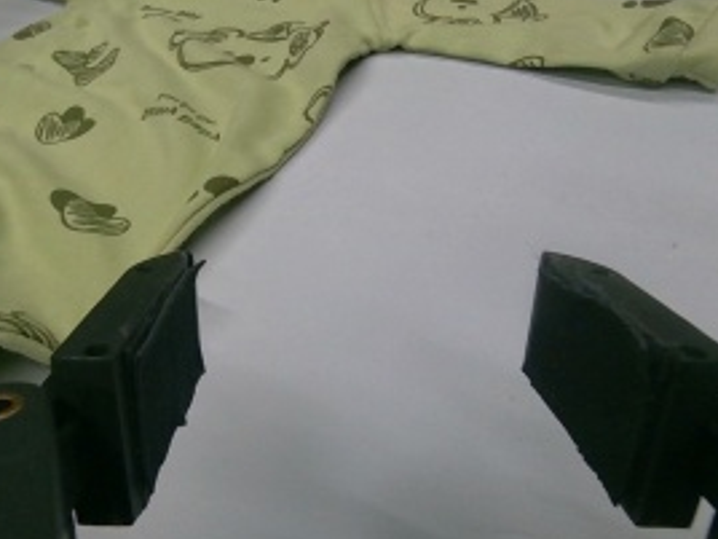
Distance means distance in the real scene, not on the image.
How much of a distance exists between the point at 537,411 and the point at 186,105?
202 mm

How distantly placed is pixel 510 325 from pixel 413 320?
0.03 metres

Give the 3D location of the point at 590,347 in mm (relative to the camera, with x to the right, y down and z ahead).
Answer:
(33, 11, 86)

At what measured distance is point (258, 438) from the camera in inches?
5.77

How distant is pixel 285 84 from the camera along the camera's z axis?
0.28 metres

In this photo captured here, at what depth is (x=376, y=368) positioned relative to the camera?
0.526 feet

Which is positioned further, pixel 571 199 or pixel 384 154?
pixel 384 154

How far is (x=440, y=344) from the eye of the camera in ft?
0.54

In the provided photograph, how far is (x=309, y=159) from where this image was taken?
23.7 cm

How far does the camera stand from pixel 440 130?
0.812 ft

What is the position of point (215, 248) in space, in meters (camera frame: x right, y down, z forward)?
(-0.050, -0.007, 0.201)

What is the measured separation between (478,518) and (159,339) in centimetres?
8.7

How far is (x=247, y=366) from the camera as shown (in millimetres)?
163

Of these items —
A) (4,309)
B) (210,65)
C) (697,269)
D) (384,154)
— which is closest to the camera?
(4,309)

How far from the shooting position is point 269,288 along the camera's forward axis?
0.606ft

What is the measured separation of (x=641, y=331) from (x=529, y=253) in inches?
4.58

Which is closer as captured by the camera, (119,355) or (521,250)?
(119,355)
